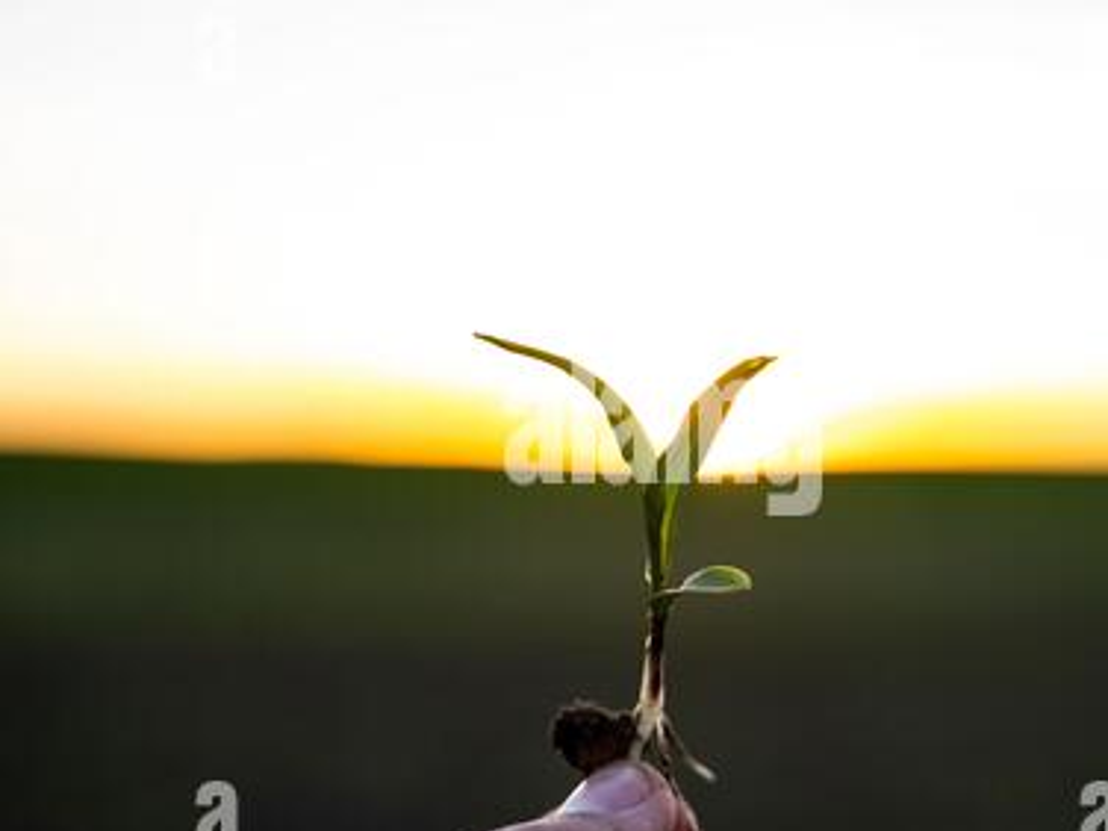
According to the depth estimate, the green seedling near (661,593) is 17 inches from the camera.
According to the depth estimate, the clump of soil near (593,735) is 17 inches from the camera.
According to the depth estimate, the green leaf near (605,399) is 17 inches from the camera.
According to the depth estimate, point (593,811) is 17 inches from the camera.
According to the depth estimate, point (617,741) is 17 inches from the camera.
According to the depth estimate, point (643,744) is 17 inches from the camera.
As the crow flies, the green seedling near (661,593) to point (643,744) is 1 inch.
